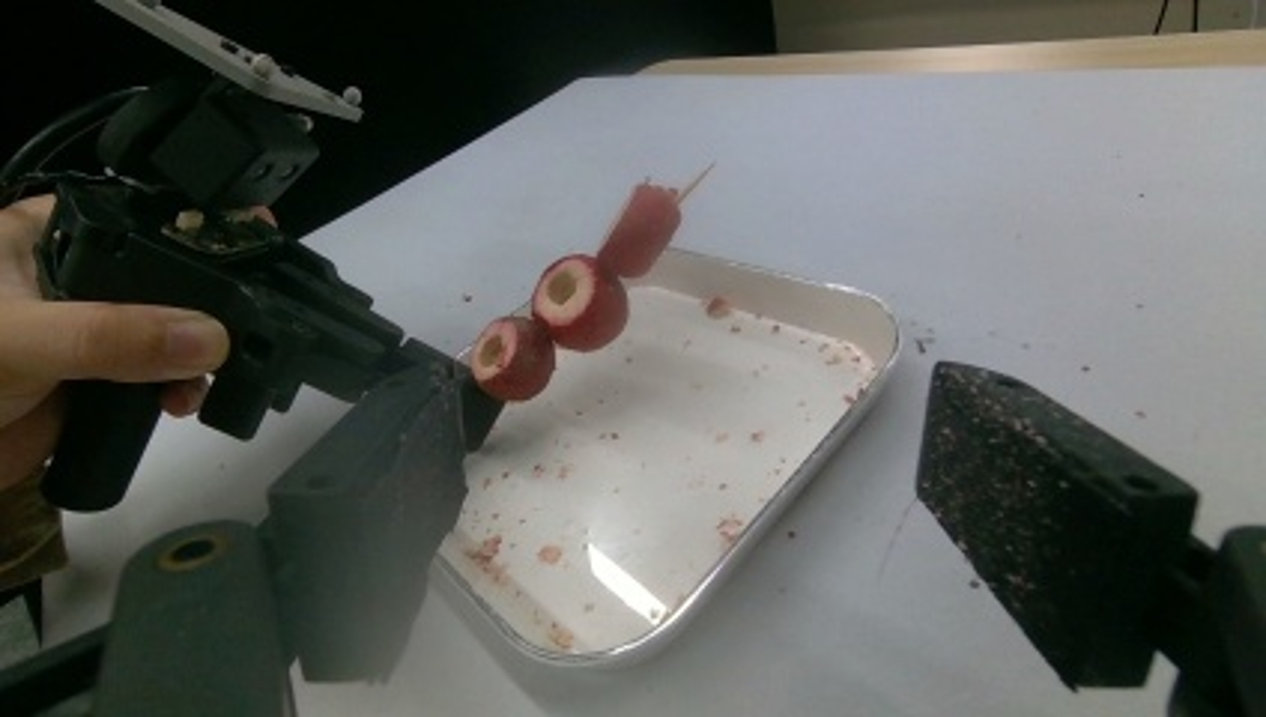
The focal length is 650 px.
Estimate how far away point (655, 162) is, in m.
0.406
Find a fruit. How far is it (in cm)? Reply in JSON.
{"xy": [577, 297], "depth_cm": 20.0}
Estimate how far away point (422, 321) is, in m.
0.334
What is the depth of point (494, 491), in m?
0.215
